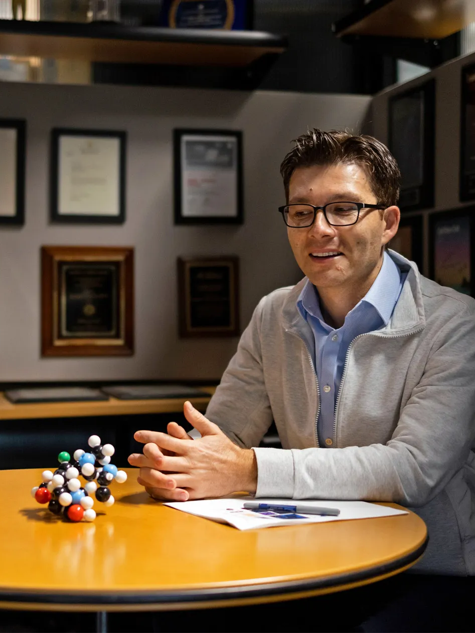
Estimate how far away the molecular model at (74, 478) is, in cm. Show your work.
Opposite edges: (113, 446), (53, 513)
Actual size ≈ 16.4 cm
Apparent size = √((113 - 53)² + (513 - 446)²) = 90 px
Focal length ≈ 820 px
Depth = focal length × actual size / apparent size = 820 × 16.4 / 90 = 149.4 cm
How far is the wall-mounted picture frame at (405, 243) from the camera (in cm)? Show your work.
Opposite edges: (420, 215), (420, 271)
Actual size ≈ 22.4 cm
Apparent size = 271 - 215 = 56 px
Depth = focal length × actual size / apparent size = 820 × 22.4 / 56 = 328.0 cm
